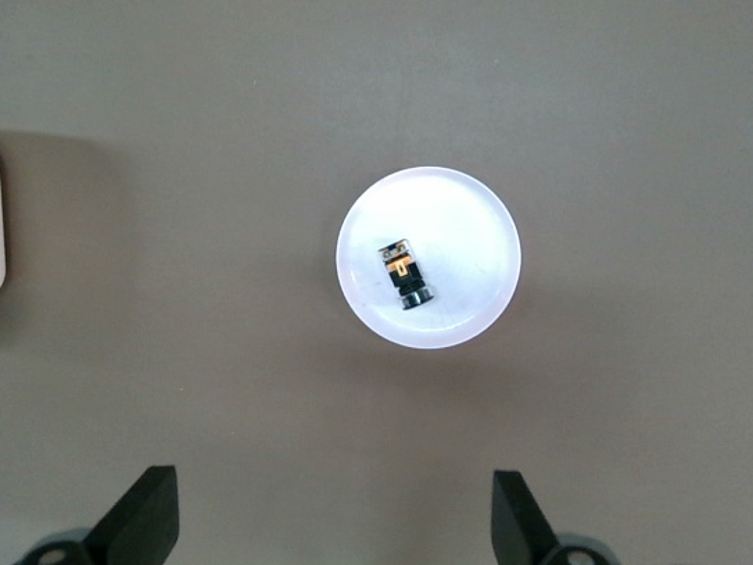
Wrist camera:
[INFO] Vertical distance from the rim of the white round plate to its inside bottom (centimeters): 1.3 centimeters
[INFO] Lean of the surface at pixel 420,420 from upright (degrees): 90°
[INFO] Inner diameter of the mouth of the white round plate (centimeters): 17.2 centimeters
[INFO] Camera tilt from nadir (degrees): 11°
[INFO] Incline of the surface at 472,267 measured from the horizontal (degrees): 2°
